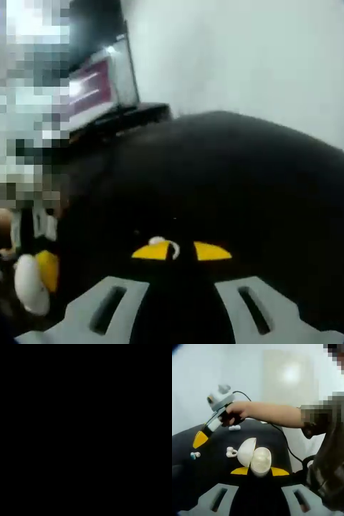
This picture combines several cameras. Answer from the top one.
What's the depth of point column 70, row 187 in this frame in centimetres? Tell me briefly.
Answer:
28 cm or so.
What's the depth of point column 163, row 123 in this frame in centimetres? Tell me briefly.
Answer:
60 cm or so.
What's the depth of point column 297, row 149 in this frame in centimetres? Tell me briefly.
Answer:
25 cm or so.
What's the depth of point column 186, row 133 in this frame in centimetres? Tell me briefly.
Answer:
44 cm or so.
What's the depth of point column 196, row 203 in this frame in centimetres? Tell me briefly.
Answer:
19 cm or so.
